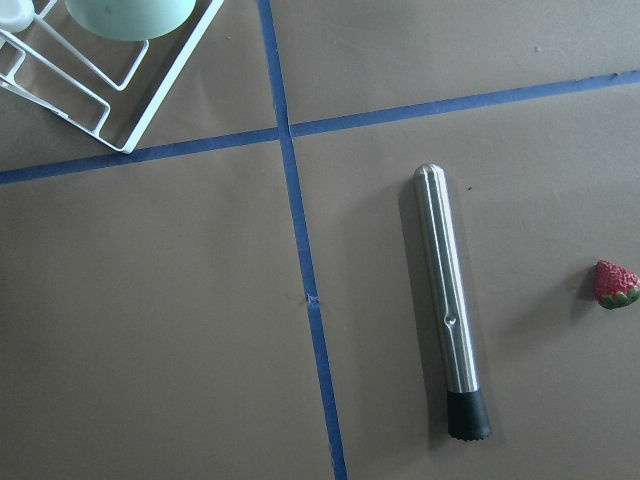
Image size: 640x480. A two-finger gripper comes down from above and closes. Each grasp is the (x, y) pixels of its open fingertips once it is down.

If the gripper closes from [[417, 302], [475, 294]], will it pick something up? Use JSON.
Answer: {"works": true}

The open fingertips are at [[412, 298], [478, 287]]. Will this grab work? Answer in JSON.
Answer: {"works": true}

